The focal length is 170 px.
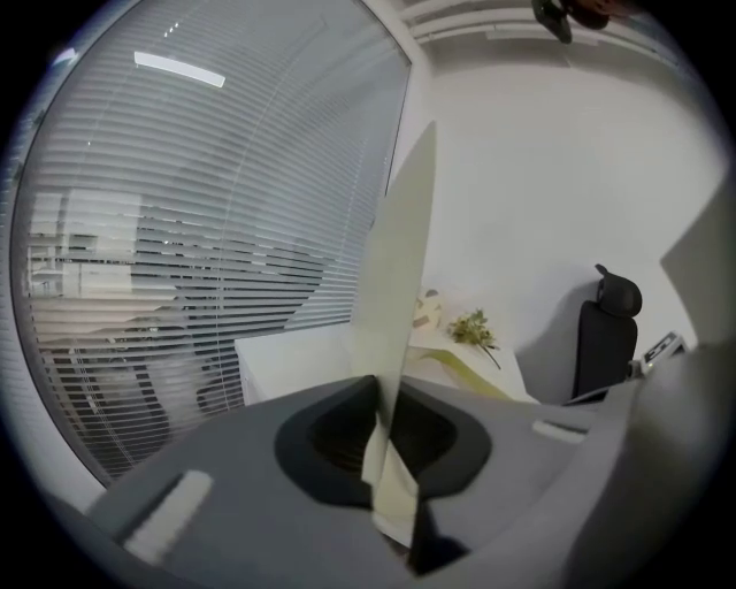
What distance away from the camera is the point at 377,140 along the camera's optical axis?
594 mm

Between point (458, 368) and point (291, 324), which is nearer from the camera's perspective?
point (458, 368)

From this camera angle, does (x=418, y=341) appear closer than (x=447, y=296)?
Yes

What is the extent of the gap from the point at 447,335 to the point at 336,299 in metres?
0.46

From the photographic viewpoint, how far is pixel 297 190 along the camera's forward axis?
424 mm

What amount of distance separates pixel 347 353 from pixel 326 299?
9.15 inches

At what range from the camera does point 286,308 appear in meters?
0.47

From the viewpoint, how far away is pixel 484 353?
0.52 meters

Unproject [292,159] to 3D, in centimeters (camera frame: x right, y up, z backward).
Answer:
(-21.2, 36.8, -38.5)

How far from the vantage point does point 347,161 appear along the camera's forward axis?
20.55 inches

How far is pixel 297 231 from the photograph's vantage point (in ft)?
1.50

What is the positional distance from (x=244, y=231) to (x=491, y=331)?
35.67 inches

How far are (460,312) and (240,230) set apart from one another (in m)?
0.86

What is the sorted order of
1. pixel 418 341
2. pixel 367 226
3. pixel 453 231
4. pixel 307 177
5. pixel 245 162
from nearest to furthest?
pixel 245 162 < pixel 307 177 < pixel 418 341 < pixel 367 226 < pixel 453 231

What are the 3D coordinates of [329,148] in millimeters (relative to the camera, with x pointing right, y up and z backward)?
(-129, 463, -456)

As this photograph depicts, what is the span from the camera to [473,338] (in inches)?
23.60

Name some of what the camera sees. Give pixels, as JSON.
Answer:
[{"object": "cover", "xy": [404, 288]}]

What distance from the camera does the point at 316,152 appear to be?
0.43m
